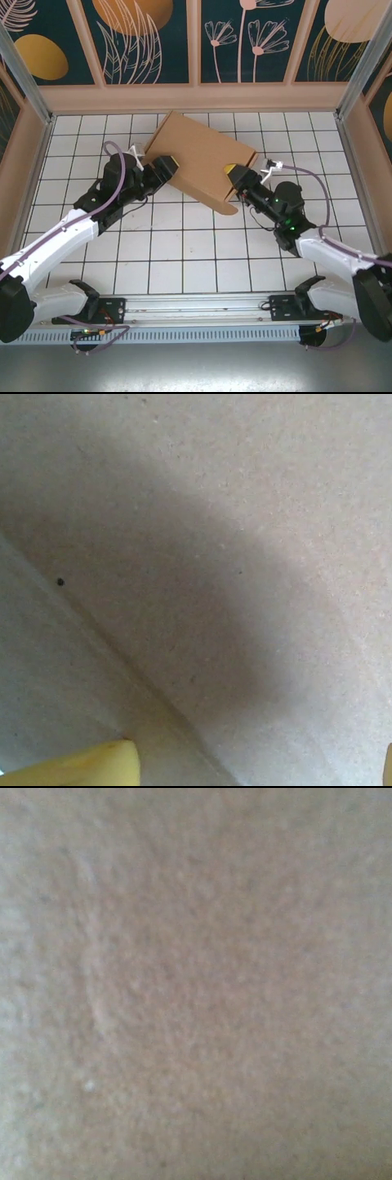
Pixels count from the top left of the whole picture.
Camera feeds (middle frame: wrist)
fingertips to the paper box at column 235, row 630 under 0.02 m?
nope
